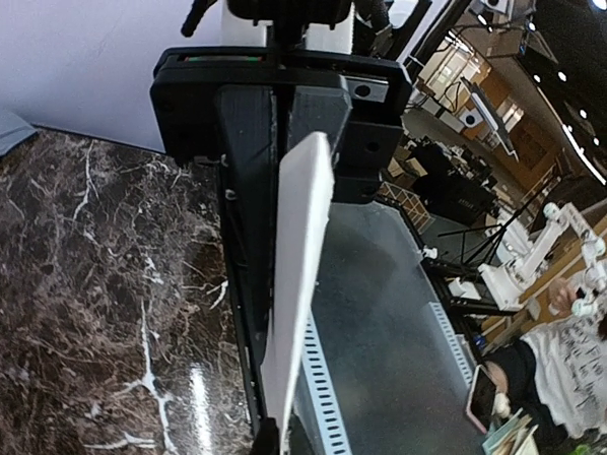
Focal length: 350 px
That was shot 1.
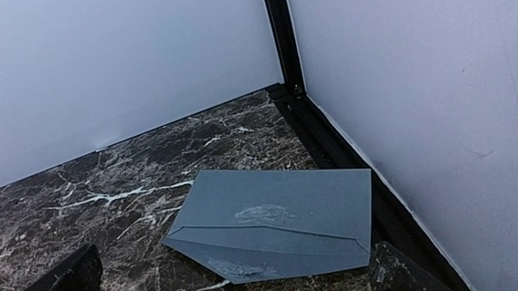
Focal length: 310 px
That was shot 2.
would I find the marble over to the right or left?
Left.
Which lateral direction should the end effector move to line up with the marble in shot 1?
Left.
